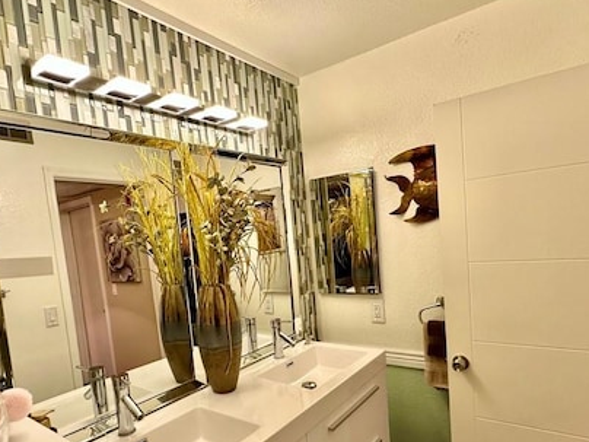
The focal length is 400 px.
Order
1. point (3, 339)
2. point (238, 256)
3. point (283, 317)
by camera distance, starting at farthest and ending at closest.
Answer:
1. point (283, 317)
2. point (238, 256)
3. point (3, 339)

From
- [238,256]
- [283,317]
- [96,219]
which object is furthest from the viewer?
[283,317]

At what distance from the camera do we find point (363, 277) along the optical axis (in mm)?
2108

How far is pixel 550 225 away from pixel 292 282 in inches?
46.7

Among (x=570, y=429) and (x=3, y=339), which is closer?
(x=3, y=339)

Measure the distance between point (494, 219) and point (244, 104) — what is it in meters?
1.25

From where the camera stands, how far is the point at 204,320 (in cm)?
143

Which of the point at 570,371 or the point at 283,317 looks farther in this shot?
the point at 283,317

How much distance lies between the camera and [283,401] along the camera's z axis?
51.1 inches

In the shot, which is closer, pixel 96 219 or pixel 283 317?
pixel 96 219

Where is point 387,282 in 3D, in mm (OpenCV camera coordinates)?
(472, 326, 2057)

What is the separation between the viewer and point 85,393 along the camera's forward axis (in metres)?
1.21

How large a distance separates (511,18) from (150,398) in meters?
2.05

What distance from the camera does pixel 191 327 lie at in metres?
1.55

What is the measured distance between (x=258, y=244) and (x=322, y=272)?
49cm

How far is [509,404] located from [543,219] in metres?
0.75

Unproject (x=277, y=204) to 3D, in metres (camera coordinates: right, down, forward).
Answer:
(-0.09, -0.07, 2.14)

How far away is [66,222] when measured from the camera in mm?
1262

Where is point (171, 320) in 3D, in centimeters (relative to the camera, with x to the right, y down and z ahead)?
(-47, 39, 149)

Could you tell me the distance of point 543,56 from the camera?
1.71 meters

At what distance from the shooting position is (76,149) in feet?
4.36

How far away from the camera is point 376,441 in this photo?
161cm

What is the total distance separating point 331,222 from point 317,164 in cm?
34
